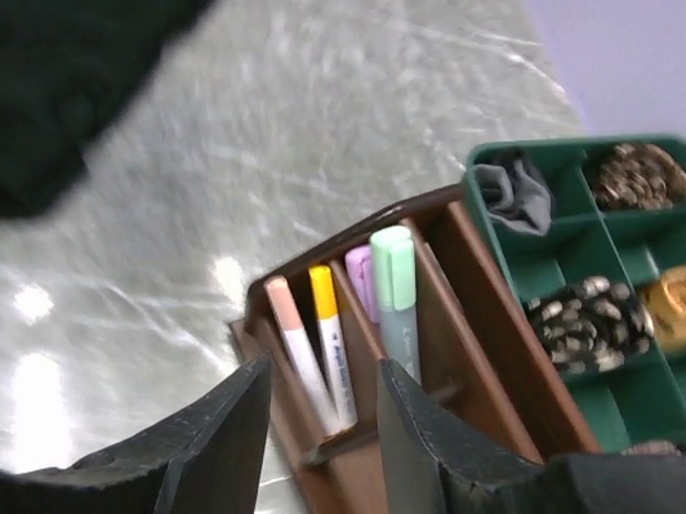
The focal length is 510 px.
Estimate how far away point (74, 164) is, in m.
0.385
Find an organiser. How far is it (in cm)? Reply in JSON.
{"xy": [678, 396], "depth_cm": 36.6}
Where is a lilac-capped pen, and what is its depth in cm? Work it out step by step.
Pixel: (357, 260)
Edge pixels: (357, 247), (365, 311)
Size in pixels = √((365 - 357)² + (311 - 247)²) = 64 px
True size ≈ 3.8 cm
Distance from the camera = focal length · true size / size in pixels = 510 · 3.8 / 64 = 30.3 cm
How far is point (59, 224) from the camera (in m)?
0.380
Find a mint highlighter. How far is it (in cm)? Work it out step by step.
Pixel: (391, 244)
Edge pixels: (378, 306), (416, 303)
Size in pixels = √((416 - 378)² + (306 - 303)²) = 38 px
True size ≈ 2.1 cm
Distance from the camera = focal length · true size / size in pixels = 510 · 2.1 / 38 = 28.2 cm
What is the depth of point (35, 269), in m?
0.365
